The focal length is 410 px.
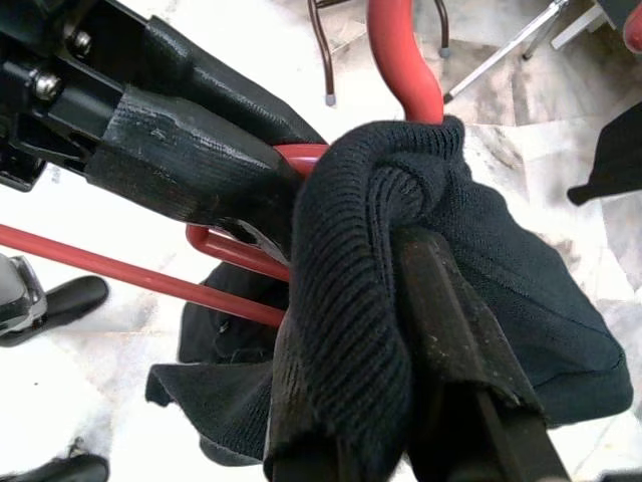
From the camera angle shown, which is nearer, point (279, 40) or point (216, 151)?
point (216, 151)

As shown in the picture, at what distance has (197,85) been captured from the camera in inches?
3.19

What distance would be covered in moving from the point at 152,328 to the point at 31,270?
0.958ft

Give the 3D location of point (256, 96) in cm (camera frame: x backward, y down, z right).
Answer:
(-8.7, -3.0, -1.4)

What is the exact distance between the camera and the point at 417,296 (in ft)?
0.205

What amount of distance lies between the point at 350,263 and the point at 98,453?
2.626 feet

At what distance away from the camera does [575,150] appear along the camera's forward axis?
116.2 centimetres

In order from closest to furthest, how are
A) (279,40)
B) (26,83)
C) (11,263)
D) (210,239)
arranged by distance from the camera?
(26,83) < (210,239) < (11,263) < (279,40)

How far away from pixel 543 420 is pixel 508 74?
1307 mm

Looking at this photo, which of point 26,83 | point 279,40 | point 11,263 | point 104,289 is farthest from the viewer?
point 279,40

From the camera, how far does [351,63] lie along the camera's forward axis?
39.77 inches

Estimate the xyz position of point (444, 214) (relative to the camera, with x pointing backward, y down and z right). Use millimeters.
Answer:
(-92, -5, 28)

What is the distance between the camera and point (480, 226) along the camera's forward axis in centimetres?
9.8

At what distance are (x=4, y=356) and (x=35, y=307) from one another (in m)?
0.286

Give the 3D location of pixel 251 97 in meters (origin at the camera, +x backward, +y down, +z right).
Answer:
(-0.086, -0.029, -0.015)

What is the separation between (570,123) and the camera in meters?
1.187

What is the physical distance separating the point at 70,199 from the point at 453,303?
85.1 centimetres

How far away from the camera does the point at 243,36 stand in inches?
37.28

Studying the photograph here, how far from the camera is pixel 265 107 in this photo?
8.7 cm

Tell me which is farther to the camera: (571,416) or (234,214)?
(571,416)

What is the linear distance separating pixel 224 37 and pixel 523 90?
844 mm

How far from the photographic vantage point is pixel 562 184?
3.651ft
